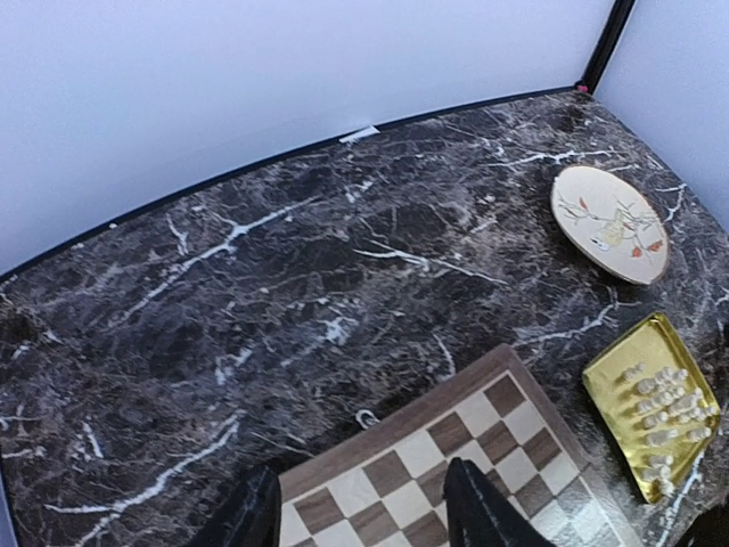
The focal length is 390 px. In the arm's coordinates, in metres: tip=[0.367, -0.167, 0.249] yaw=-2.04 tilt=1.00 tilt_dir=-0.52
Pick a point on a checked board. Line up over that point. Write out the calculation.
Checked board: pixel (370, 490)
Where the gripper would land: (342, 497)
Offset right in the picture ≈ 0.022 m
Offset up in the picture ≈ 0.005 m
Picture right, in the arm's axes = (cos(yaw), sin(yaw)) = (cos(-2.04), sin(-2.04)) = (-0.452, -0.892)
Picture up, in the arm's axes = (-sin(yaw), cos(yaw)) = (0.892, -0.452)
Move = offset right × picture right + offset up × picture up = 0.022 × (-0.452, -0.892) + 0.005 × (0.892, -0.452) = (-0.005, -0.022) m
Goal = tip + move = (0.367, -0.167) + (-0.005, -0.022) = (0.362, -0.189) m
Length of the move = √((-0.005)² + (-0.022)²) = 0.023 m
Lined up before moving (within 0.02 m)? 0.023 ≥ 0.02, so no
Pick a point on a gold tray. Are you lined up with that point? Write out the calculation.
Gold tray: pixel (652, 342)
Where the gripper would land: (342, 497)
Offset right in the picture ≈ 0.367 m
Offset up in the picture ≈ 0.127 m
Picture right, in the arm's axes = (cos(yaw), sin(yaw)) = (cos(-2.04), sin(-2.04)) = (-0.452, -0.892)
Picture up, in the arm's axes = (-sin(yaw), cos(yaw)) = (0.892, -0.452)
Move = offset right × picture right + offset up × picture up = 0.367 × (-0.452, -0.892) + 0.127 × (0.892, -0.452) = (-0.053, -0.385) m
Goal = tip + move = (0.367, -0.167) + (-0.053, -0.385) = (0.314, -0.552) m
Length of the move = √((-0.053)² + (-0.385)²) = 0.389 m
Lined up (within 0.02 m)? 0.389 ≥ 0.02, so no
